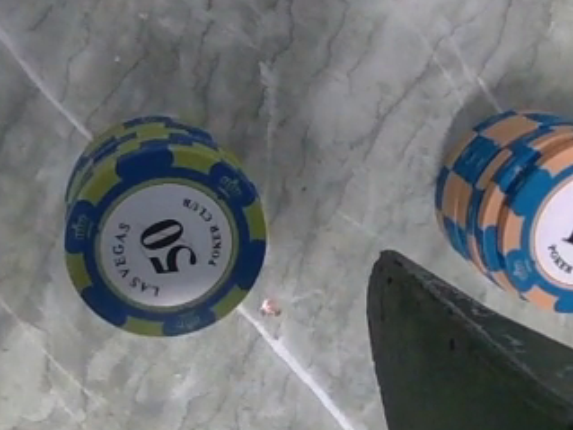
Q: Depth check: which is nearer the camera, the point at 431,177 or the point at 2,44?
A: That's the point at 2,44.
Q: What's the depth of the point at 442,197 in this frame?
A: About 18.5 centimeters.
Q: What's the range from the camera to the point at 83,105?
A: Around 16.0 centimeters.
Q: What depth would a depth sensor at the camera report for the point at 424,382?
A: Estimated at 11.8 centimeters.
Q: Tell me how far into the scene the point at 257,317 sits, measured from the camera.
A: Estimated at 18.8 centimeters.
